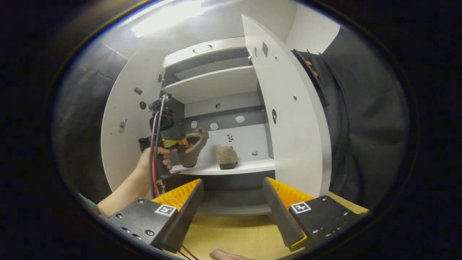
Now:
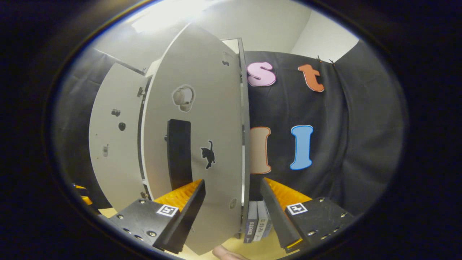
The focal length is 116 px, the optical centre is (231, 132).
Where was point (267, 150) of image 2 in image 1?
hidden
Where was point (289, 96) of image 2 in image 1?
hidden
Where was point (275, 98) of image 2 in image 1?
hidden
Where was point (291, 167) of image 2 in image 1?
hidden
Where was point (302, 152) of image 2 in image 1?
hidden
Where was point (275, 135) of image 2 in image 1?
hidden
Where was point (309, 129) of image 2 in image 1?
hidden
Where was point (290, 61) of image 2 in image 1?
hidden
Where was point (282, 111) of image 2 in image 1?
hidden
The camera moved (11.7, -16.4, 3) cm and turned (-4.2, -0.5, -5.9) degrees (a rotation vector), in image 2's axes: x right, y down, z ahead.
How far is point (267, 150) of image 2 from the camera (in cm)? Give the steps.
In image 1: hidden, so can't triangulate
Depth by eye: about 66.7 cm
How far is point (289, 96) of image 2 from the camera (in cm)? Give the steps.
In image 1: hidden, so can't triangulate
Depth by eye: about 64.7 cm
